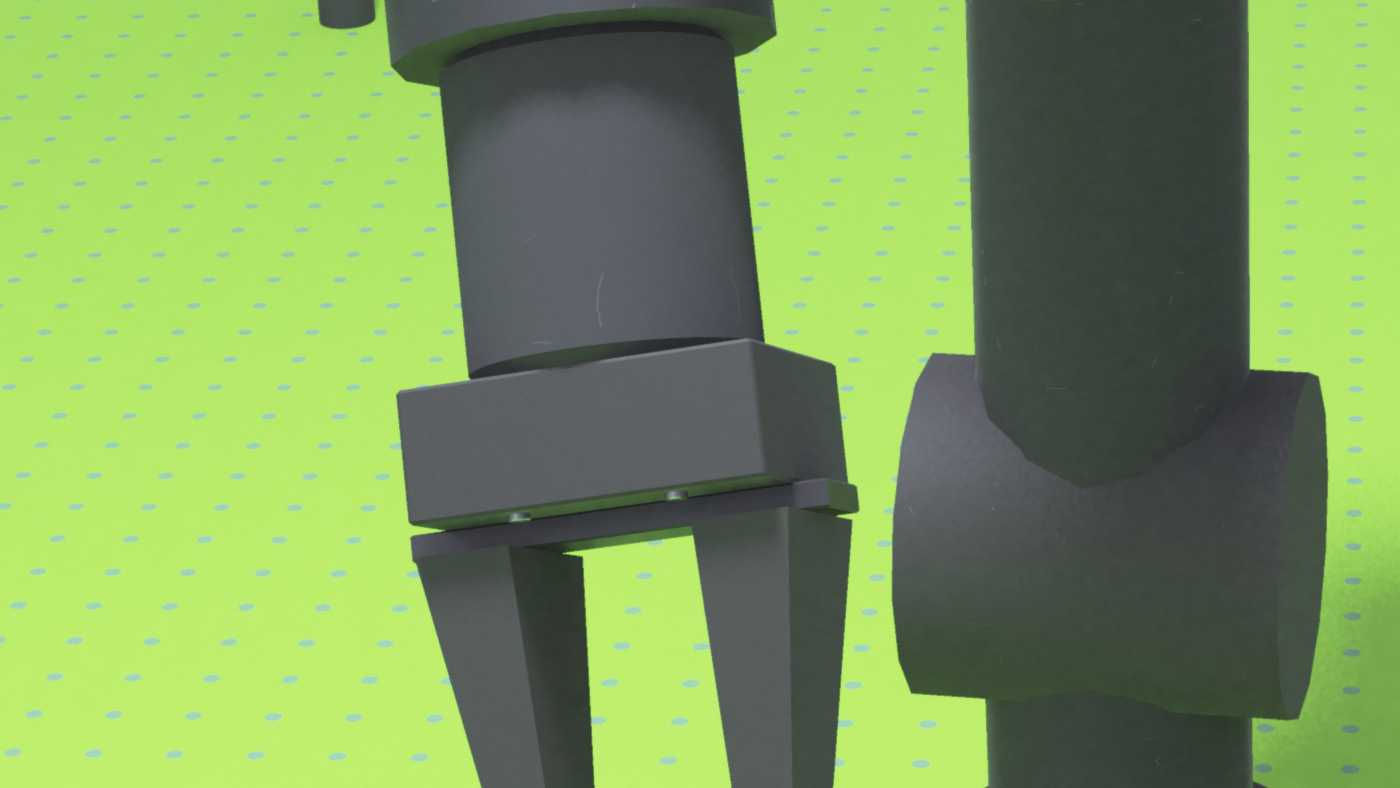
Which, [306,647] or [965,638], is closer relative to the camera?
[965,638]

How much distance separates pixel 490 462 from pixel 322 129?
128.1 cm

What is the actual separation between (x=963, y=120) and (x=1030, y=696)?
0.796 m

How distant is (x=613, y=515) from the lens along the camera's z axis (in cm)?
98.3

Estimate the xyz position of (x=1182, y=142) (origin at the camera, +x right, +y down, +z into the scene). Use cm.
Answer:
(13.7, -7.1, 136.6)

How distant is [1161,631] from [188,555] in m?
0.531

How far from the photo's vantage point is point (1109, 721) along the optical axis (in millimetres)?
1429

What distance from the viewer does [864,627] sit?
5.676 ft

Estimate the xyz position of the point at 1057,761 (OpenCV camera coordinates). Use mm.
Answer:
(107, 110, 1441)

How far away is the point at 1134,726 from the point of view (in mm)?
1430

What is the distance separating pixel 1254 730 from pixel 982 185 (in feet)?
1.059

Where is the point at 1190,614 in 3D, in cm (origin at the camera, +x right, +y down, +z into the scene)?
(14.2, 6.4, 139.4)

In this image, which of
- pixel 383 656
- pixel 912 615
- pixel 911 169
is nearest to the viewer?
pixel 912 615

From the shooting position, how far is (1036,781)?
4.753 feet

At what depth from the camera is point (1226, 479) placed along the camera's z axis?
139.2 centimetres

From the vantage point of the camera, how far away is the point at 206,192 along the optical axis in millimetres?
2172

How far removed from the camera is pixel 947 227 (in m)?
2.082

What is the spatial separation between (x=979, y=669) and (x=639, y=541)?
1.444ft

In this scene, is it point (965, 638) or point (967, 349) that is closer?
point (965, 638)

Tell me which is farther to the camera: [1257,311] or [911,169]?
[911,169]

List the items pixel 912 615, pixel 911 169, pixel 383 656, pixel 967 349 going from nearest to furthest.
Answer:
pixel 912 615 < pixel 383 656 < pixel 967 349 < pixel 911 169

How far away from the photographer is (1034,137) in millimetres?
1369

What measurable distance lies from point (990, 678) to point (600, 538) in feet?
1.517
